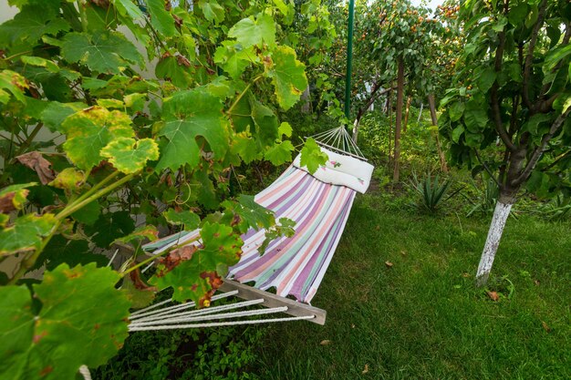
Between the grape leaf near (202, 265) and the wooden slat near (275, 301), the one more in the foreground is the grape leaf.
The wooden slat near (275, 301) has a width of 35mm.
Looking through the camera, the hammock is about 1439mm away.
